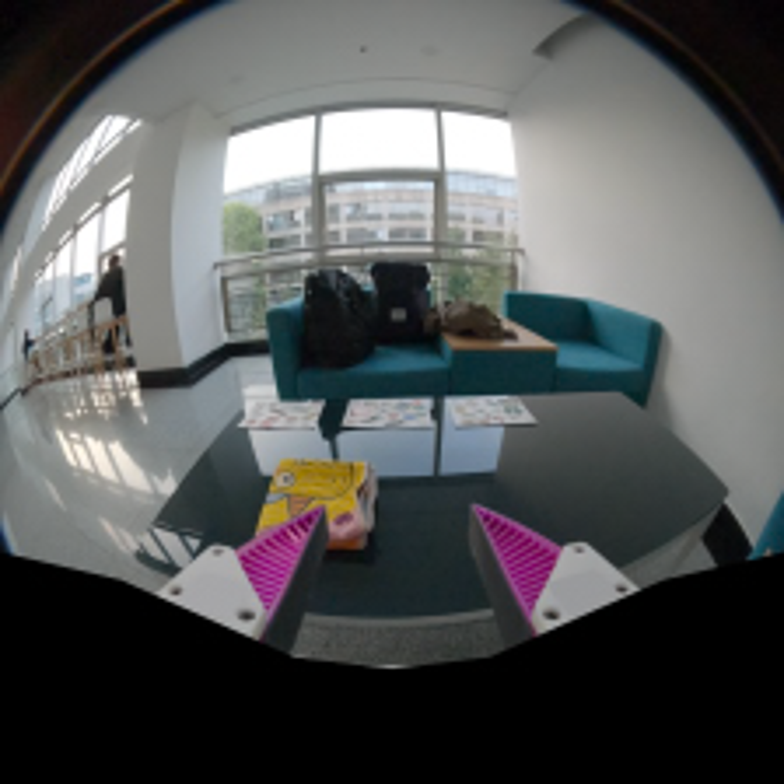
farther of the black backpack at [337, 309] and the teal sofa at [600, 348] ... the teal sofa
